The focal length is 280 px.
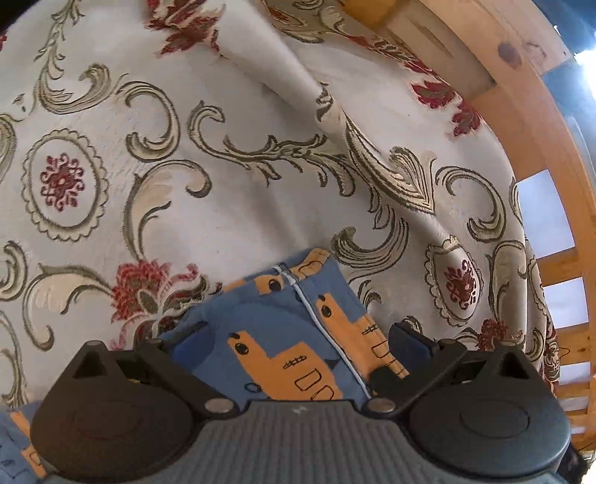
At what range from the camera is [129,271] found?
0.140 m

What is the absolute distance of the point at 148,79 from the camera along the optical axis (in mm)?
151

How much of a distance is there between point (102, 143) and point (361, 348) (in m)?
0.236

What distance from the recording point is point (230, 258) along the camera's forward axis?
168 mm

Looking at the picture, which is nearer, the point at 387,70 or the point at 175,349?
the point at 175,349

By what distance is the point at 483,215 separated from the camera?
0.613 ft

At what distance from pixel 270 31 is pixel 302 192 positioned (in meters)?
0.112

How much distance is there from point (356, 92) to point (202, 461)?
0.643ft

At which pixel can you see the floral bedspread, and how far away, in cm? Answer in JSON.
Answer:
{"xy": [231, 209], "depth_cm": 17.6}

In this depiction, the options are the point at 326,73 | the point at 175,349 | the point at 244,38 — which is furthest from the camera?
the point at 326,73

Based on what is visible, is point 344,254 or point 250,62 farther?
point 344,254

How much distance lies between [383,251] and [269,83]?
0.137 m

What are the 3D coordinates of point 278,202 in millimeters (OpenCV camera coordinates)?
(-16, -40, 192)

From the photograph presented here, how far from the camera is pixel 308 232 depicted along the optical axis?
0.194 metres

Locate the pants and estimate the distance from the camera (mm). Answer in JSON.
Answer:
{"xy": [283, 335], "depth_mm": 171}

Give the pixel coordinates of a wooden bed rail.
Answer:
[522,123]

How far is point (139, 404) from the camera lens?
54 mm

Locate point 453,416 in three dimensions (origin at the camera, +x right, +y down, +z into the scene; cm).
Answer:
(3.6, 3.7, 5.0)

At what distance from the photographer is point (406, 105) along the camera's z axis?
0.549ft

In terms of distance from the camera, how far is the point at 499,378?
6.0 cm
